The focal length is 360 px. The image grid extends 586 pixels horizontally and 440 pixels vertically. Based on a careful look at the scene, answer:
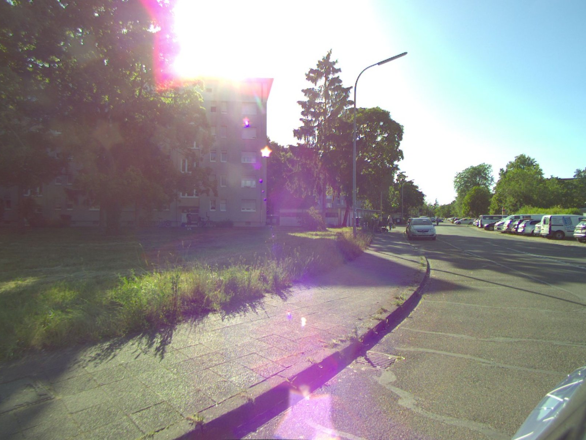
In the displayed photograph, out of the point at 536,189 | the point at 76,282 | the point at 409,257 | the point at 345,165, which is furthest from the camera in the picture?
the point at 536,189

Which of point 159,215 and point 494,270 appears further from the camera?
point 159,215

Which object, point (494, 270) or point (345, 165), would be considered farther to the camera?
point (345, 165)

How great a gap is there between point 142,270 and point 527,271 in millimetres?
10349

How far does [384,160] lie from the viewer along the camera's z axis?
39.7 m

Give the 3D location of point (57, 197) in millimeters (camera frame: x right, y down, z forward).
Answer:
(-25347, -2304, 37416)

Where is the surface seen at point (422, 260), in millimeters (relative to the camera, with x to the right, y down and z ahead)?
(4419, 1326, 12812)

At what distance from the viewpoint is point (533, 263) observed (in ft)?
40.1

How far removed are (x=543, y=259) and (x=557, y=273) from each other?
12.1 feet

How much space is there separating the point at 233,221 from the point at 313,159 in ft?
39.7

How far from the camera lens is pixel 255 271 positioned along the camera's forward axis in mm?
8053

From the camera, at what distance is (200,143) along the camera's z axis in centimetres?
2489

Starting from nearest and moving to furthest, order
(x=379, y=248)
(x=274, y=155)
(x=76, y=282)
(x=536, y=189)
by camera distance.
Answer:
(x=76, y=282) < (x=379, y=248) < (x=274, y=155) < (x=536, y=189)

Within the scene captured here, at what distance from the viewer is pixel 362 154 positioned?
40.8 metres

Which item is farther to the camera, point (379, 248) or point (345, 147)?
point (345, 147)

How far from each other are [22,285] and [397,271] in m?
8.52

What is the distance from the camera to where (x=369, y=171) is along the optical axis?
1503 inches

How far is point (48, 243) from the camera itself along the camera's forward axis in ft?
59.0

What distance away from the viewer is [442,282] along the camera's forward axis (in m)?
9.21

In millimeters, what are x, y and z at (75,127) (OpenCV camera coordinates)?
(-13624, -5577, 21793)

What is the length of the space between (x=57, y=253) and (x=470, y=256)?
49.4 feet

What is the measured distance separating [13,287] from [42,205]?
1506 inches

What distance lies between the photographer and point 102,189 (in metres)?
17.2
